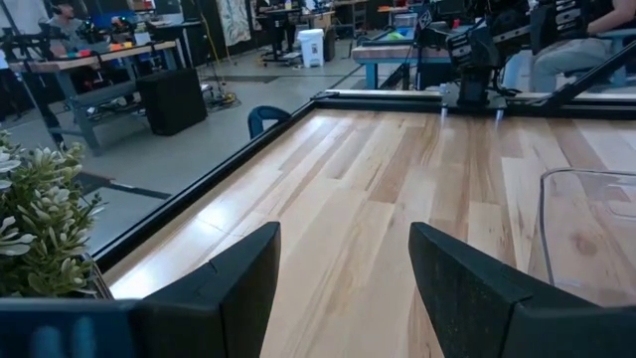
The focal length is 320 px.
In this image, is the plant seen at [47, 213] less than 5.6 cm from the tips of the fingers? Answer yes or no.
No.
